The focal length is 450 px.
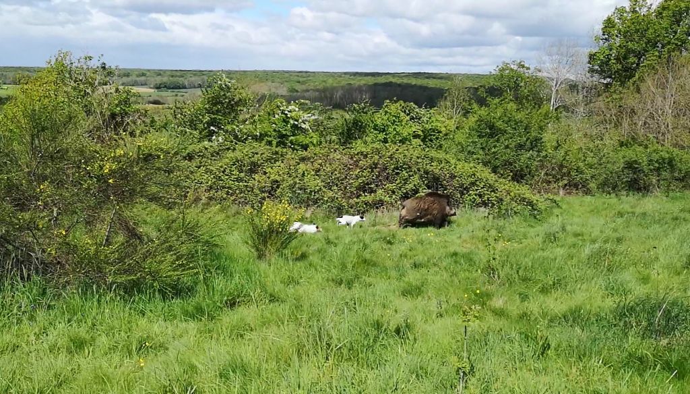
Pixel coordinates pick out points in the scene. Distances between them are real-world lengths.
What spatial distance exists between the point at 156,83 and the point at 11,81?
47.0m

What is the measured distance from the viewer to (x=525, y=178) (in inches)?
514

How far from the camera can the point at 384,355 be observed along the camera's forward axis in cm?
298

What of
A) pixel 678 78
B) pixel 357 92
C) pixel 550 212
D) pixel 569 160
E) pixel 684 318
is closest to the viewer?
pixel 684 318

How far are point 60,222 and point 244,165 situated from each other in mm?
5917

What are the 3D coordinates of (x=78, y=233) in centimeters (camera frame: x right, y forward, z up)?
(-255, 434, -34)

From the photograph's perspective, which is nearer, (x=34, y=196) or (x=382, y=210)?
(x=34, y=196)

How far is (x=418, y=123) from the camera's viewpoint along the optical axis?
1538 centimetres

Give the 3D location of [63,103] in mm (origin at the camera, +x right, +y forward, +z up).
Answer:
(-2987, 4801, 989)

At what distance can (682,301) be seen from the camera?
3723 millimetres

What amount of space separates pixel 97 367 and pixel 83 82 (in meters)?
17.1

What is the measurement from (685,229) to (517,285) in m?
4.31

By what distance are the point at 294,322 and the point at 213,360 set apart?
0.84 meters

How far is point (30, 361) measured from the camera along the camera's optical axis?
300 cm

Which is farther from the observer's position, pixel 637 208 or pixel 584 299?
pixel 637 208

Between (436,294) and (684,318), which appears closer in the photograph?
(684,318)

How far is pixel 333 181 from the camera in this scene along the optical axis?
982 cm

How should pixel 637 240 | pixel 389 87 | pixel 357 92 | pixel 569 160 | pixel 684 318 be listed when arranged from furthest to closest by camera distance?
pixel 389 87 → pixel 357 92 → pixel 569 160 → pixel 637 240 → pixel 684 318

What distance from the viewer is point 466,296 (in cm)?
421

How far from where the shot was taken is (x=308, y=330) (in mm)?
3254

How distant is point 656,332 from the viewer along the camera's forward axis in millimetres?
3246

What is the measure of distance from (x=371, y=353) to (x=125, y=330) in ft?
6.36

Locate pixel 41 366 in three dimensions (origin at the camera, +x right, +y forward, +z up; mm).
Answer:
(-1952, 2914, -1090)
